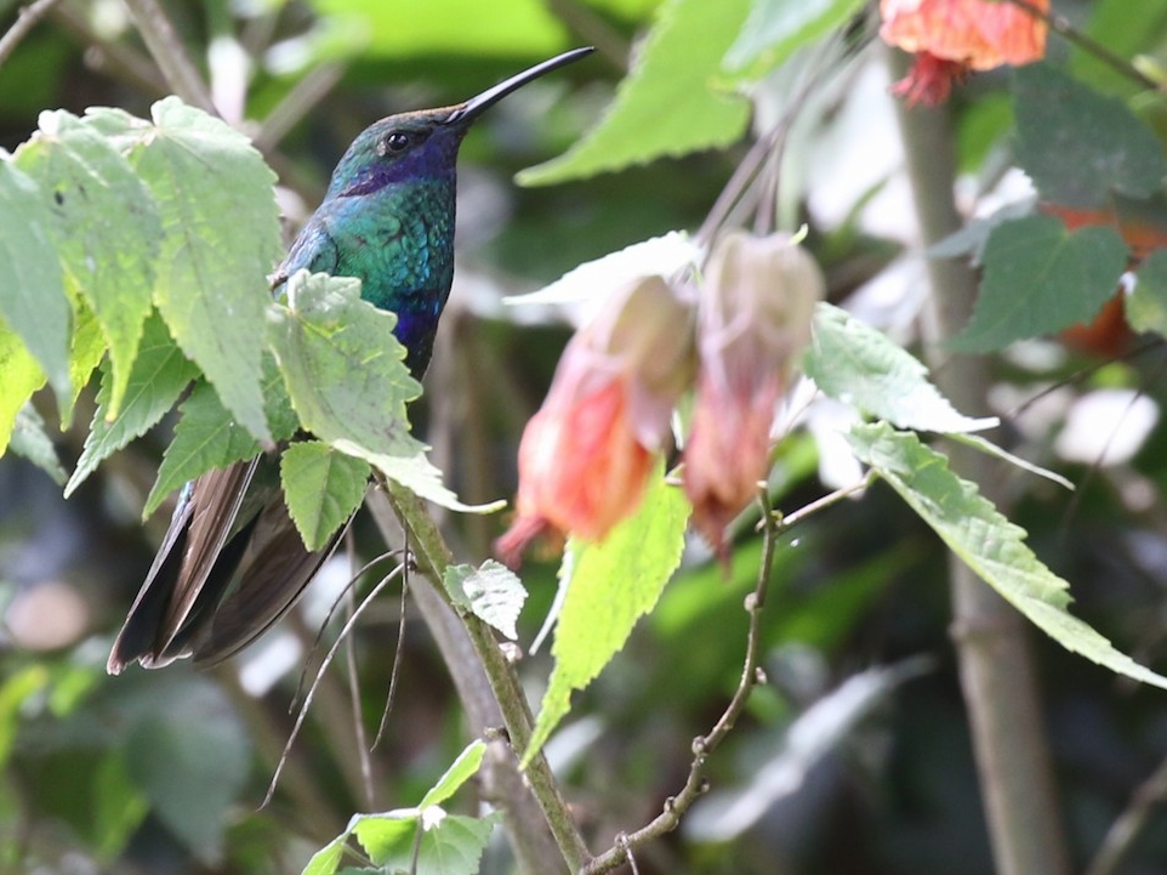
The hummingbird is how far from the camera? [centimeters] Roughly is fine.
Close to 53 cm.
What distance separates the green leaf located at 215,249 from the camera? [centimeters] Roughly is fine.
The green leaf located at 215,249 sits about 41 cm away.
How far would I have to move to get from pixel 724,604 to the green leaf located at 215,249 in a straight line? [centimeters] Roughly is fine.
Best guess: 38 cm.
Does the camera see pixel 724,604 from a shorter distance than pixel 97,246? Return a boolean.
False
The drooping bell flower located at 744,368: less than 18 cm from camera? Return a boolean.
False
